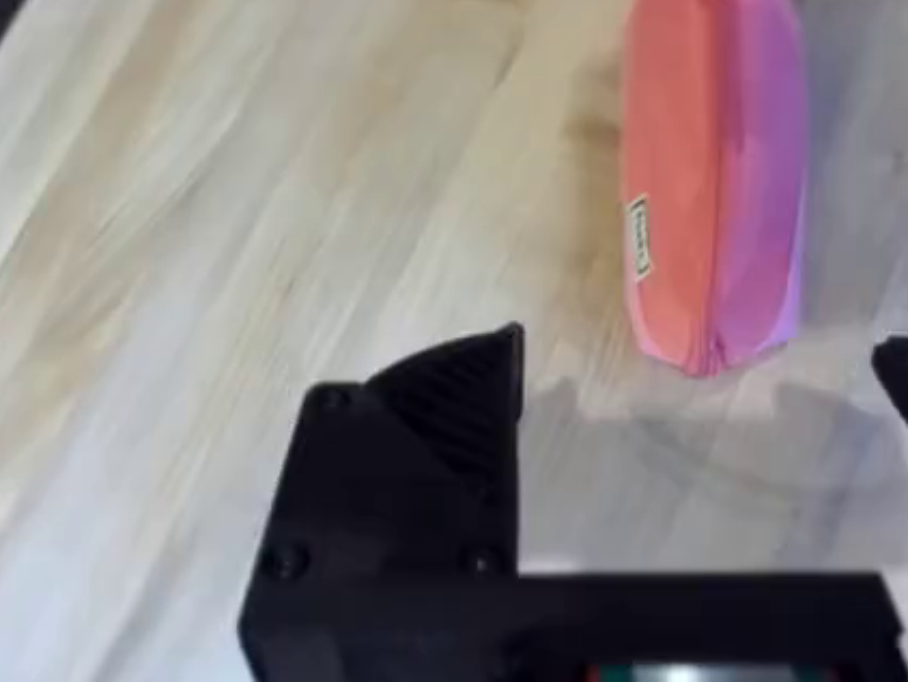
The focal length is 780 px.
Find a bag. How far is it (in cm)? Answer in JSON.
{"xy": [715, 164], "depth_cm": 32.0}
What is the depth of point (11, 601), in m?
0.416
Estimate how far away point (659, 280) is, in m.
0.346
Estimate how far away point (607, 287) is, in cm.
40.2
